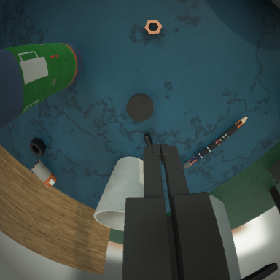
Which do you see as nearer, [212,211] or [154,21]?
[212,211]

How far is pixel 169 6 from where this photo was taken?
95 millimetres

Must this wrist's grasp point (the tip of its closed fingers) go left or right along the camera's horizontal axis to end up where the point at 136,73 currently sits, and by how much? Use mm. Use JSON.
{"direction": "left", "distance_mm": 23}

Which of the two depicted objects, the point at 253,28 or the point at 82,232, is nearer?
the point at 253,28

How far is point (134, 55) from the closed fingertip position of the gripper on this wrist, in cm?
10.7

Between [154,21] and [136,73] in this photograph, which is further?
[136,73]

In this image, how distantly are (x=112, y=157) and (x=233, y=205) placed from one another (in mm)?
2605

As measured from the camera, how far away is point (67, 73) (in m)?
0.116

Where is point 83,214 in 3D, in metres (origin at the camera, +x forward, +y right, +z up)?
(0.501, -0.252, -0.326)

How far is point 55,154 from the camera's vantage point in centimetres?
23.7

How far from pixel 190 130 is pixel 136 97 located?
89 mm

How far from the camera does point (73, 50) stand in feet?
0.395

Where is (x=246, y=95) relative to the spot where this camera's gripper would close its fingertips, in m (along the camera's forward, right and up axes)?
(0.013, 0.128, 0.072)

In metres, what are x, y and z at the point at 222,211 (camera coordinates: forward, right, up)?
(1.508, 1.172, -1.039)

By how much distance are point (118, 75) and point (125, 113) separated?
0.167 ft

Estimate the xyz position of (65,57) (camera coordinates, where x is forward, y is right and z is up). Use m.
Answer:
(0.104, -0.076, 0.082)

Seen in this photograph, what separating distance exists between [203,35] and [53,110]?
0.230 m

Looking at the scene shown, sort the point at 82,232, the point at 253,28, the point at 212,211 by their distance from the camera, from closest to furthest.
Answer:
the point at 212,211 → the point at 253,28 → the point at 82,232

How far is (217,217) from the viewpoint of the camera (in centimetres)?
130.4

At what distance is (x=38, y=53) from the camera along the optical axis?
7.2 centimetres

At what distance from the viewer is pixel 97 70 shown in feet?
0.480

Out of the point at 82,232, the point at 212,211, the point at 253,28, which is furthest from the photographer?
the point at 82,232

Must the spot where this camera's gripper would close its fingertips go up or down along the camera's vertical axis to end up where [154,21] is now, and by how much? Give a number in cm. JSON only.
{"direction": "up", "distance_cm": 13.1}

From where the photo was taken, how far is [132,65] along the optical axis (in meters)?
0.141

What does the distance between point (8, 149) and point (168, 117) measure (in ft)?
1.358

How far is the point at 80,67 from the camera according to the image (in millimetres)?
138

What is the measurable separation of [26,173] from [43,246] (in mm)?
305
